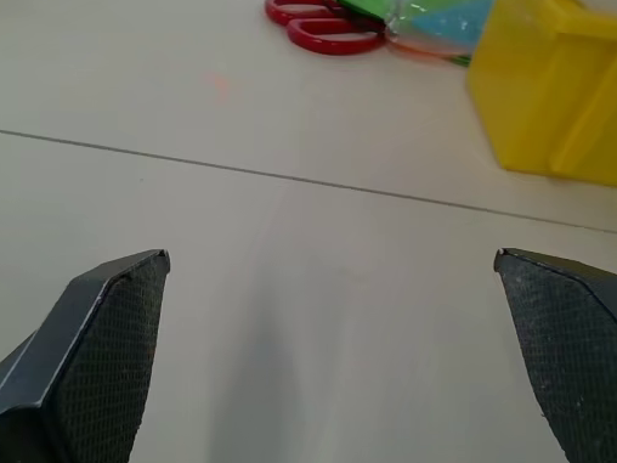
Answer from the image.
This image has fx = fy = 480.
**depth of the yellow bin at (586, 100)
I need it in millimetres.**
about 232 millimetres

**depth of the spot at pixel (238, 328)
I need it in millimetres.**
about 153 millimetres

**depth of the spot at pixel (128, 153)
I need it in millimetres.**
about 221 millimetres

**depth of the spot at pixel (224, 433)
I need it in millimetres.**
about 128 millimetres

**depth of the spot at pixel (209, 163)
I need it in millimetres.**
about 223 millimetres

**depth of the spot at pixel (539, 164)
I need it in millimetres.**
about 255 millimetres

